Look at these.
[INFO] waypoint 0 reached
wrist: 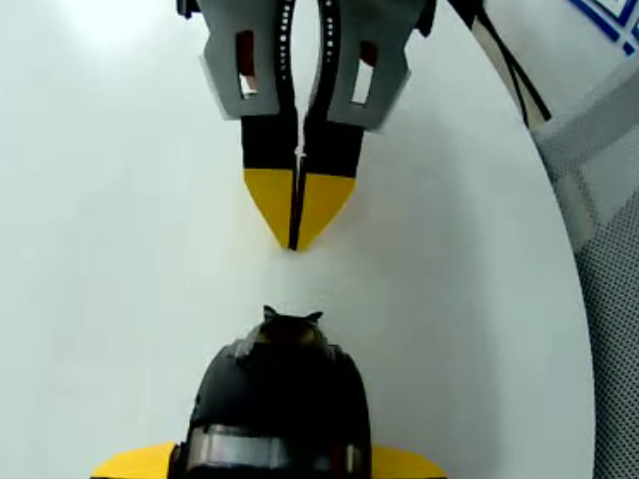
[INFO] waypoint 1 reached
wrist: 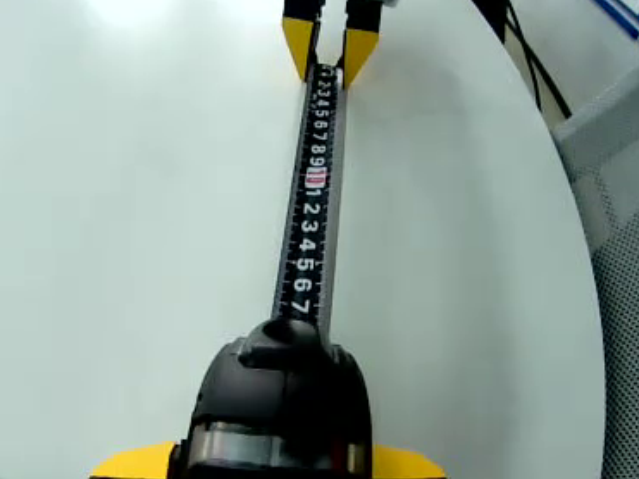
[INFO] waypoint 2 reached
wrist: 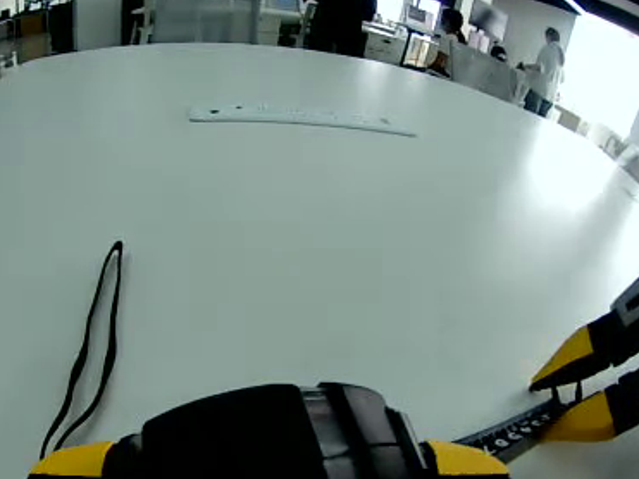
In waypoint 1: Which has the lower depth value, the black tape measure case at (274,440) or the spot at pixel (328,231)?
The black tape measure case at (274,440).
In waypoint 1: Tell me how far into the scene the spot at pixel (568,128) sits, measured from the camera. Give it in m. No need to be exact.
0.24 meters.
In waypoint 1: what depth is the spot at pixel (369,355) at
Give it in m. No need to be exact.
0.15 meters.
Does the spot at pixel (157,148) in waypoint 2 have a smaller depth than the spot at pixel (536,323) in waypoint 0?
No.
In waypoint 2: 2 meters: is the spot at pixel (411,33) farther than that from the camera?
Yes.
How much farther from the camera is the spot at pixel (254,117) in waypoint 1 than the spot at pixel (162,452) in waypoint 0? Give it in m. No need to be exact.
0.13 meters.
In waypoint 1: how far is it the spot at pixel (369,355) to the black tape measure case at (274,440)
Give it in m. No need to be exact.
0.10 meters.
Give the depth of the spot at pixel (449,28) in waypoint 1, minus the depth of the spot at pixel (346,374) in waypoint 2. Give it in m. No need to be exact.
0.16 meters.
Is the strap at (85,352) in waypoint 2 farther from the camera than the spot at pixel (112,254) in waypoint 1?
No.
